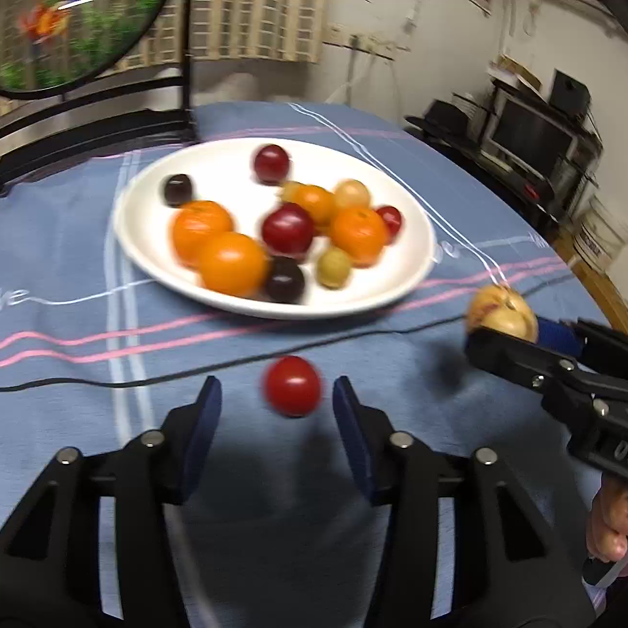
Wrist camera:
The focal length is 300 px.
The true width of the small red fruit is 0.028 meters.
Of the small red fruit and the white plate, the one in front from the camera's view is the small red fruit.
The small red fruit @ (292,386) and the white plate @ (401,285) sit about 0.087 meters from each other.
